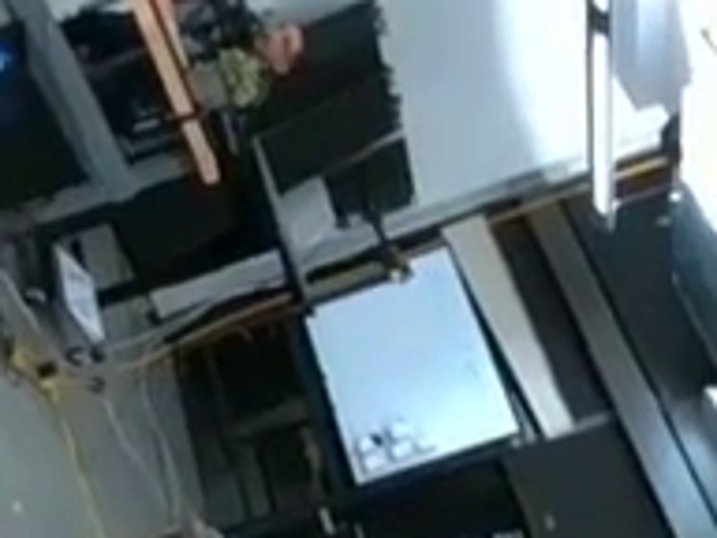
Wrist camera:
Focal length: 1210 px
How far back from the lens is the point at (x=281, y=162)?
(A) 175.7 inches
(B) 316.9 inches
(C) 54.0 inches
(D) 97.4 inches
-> A
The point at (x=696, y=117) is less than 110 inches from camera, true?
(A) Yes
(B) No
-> B
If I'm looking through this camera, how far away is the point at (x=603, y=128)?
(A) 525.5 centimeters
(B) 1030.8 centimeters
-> A
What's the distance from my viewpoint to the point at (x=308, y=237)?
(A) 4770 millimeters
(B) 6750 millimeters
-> A
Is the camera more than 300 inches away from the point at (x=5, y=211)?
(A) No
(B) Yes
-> A
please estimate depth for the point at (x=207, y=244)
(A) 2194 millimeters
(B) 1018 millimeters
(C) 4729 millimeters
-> C
